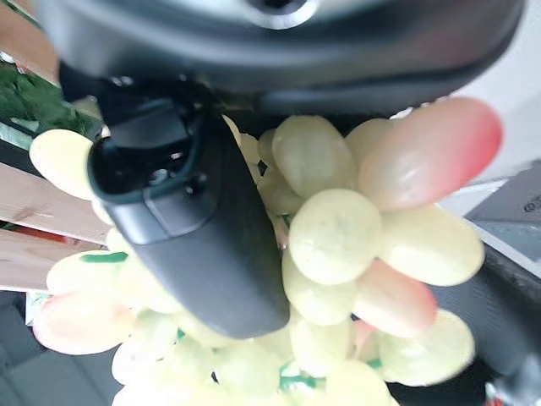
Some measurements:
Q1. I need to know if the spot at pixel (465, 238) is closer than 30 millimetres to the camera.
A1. no

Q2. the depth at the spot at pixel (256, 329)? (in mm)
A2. around 83 millimetres

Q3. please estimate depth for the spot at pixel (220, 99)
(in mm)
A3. around 61 millimetres

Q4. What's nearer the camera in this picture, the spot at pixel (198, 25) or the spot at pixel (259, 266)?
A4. the spot at pixel (198, 25)

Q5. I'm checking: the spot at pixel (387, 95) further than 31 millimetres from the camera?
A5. yes

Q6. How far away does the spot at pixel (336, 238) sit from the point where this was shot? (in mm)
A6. around 67 millimetres

